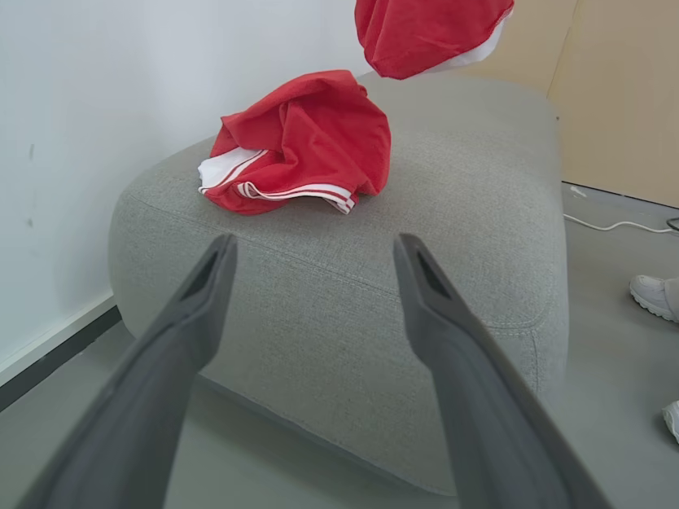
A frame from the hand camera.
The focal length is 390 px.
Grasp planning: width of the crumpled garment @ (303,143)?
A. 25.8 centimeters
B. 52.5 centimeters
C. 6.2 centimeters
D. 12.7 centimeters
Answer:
D
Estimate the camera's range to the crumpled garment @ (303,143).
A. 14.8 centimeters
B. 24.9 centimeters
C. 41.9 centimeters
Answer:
C
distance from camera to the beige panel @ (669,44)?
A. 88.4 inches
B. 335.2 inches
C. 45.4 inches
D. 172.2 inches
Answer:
C
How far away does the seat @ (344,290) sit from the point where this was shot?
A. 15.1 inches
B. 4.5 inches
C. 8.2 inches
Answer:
A
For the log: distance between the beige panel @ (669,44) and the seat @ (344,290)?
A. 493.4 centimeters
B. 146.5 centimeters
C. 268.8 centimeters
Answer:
B
